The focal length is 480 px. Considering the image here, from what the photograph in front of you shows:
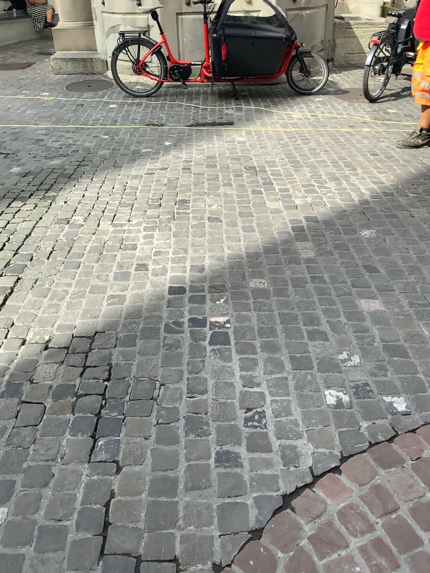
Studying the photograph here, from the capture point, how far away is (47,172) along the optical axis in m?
4.07

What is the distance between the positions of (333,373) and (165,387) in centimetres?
70

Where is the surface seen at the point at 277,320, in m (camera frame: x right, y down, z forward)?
(0.31, 0.19, 2.31)

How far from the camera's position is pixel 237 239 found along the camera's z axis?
298cm

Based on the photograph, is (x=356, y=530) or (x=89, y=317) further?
(x=89, y=317)

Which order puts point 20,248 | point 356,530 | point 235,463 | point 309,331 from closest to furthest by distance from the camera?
point 356,530, point 235,463, point 309,331, point 20,248

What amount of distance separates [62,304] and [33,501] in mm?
1108

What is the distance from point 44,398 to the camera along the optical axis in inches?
75.1

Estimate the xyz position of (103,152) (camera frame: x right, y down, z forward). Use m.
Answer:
(-1.05, -1.22, 4.52)

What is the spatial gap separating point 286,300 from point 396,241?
943mm

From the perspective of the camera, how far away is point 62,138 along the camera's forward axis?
4910 millimetres

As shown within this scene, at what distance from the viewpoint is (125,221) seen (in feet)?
10.6

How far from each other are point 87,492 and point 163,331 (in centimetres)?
85

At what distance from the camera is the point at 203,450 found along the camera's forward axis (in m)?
1.69

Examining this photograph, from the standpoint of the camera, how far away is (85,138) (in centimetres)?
491

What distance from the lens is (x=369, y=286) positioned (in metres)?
2.53

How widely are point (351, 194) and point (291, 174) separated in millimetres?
579

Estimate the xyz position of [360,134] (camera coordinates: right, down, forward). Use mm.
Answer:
(1463, -1459, 4758)

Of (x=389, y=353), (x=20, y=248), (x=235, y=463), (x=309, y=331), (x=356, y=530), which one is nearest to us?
(x=356, y=530)

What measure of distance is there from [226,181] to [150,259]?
1.27m

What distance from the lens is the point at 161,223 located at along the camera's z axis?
3.17 m

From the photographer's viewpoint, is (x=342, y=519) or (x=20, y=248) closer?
(x=342, y=519)

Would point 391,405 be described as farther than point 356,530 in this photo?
Yes
